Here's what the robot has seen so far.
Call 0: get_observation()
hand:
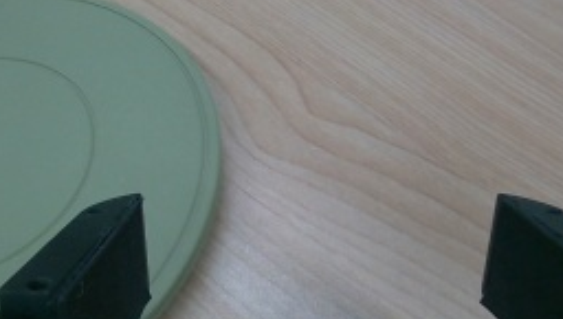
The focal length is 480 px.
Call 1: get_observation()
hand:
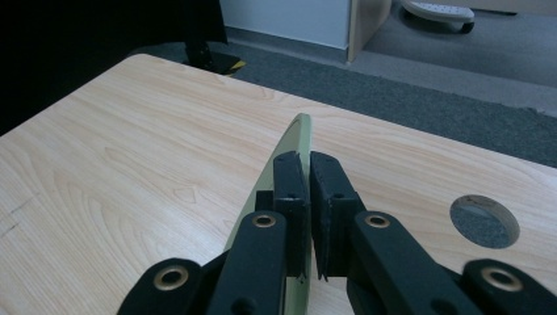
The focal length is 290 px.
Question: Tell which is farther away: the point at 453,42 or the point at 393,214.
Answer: The point at 453,42.

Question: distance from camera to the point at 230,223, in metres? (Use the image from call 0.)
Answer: 0.154 m.

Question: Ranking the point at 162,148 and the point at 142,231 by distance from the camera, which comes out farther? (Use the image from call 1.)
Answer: The point at 162,148.

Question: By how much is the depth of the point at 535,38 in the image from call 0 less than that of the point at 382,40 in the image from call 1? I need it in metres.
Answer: 1.333 m.

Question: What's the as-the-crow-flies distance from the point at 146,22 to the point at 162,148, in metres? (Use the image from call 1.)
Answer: 1.340 m.

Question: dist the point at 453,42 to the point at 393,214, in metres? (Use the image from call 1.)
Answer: 1.583 m.

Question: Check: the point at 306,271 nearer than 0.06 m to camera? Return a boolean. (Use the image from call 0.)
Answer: False

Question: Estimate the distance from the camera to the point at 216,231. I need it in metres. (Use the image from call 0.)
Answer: 0.152 m.

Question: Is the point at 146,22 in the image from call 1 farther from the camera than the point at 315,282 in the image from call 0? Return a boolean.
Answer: True

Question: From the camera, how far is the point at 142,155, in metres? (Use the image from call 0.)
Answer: 0.157 m.

